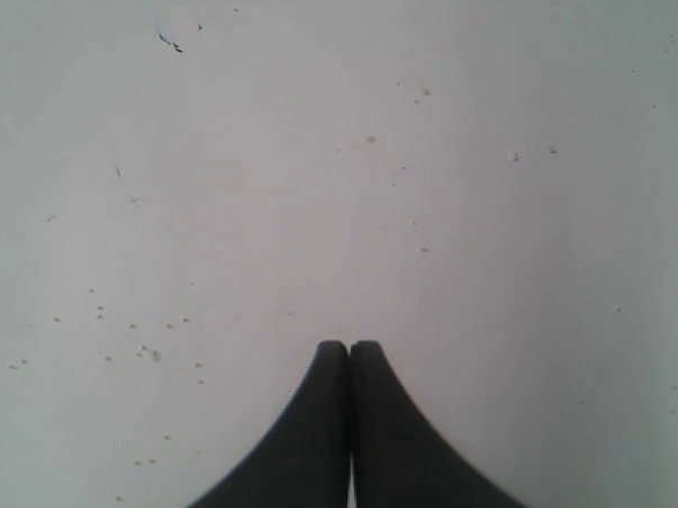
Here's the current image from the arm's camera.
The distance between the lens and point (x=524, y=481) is 25.9 centimetres.
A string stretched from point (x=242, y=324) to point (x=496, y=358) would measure 12.0 centimetres.
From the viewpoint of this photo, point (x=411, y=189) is 27.5 centimetres away.
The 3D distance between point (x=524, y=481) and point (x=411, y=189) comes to 14.4 centimetres.
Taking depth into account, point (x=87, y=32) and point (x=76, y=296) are 12.6 centimetres apart.
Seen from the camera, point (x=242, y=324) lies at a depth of 25.3 centimetres.
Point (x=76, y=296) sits 24.6 centimetres from the camera.
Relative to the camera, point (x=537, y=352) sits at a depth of 27.1 centimetres.
